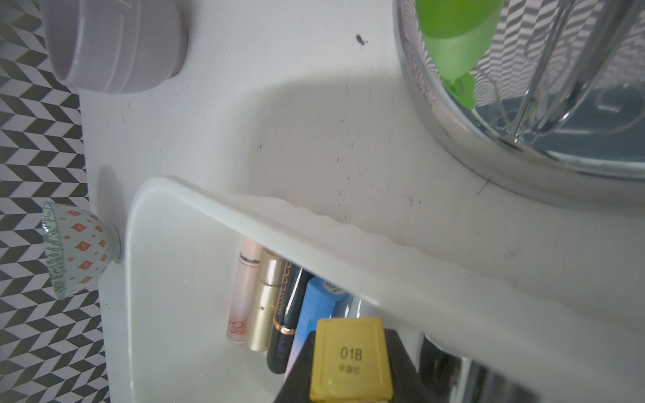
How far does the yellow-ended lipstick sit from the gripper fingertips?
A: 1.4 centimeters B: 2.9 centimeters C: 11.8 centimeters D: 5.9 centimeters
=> B: 2.9 centimeters
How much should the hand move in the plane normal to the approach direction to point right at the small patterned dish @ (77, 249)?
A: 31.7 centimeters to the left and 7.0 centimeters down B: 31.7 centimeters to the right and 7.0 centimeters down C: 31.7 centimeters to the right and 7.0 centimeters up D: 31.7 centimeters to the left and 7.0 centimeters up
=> A: 31.7 centimeters to the left and 7.0 centimeters down
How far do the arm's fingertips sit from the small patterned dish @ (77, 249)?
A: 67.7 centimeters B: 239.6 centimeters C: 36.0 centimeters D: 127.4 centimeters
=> C: 36.0 centimeters
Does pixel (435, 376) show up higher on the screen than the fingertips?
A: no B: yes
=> A: no
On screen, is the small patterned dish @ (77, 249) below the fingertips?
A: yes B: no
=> B: no
